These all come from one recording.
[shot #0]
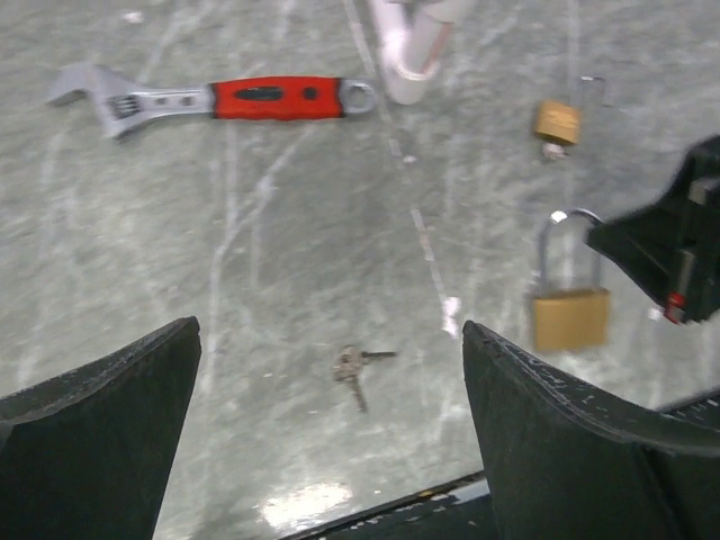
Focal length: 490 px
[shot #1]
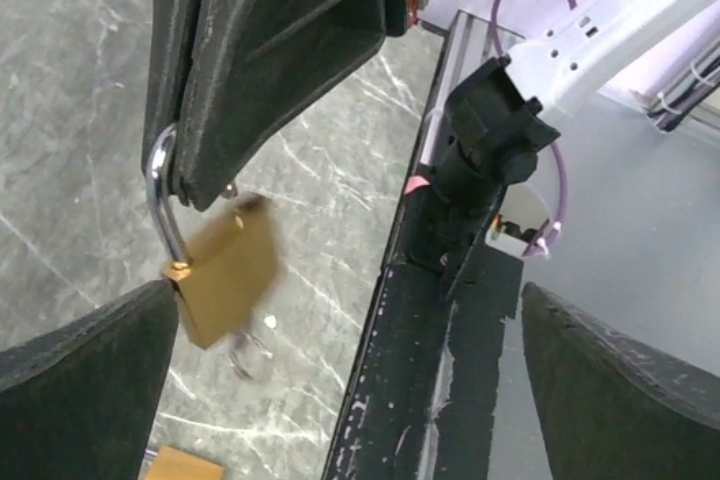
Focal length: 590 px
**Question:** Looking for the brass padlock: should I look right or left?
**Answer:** Left

